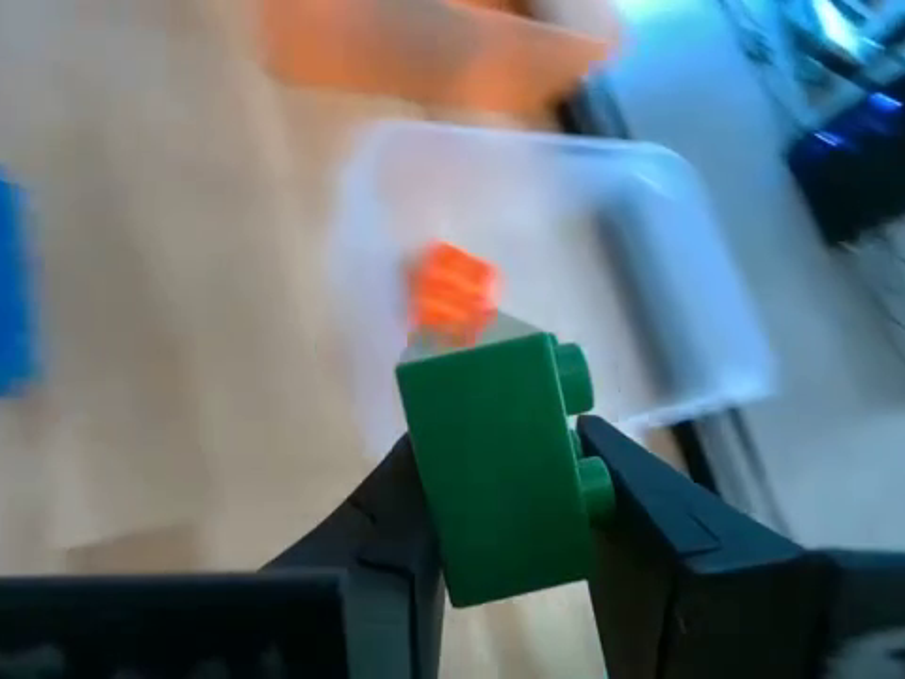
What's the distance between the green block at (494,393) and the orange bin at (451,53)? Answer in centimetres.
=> 25.7 cm
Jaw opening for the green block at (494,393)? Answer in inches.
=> 0.8 in
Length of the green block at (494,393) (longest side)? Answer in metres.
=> 0.032 m
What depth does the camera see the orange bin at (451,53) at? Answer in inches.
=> 11.4 in
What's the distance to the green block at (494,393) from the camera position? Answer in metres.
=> 0.076 m
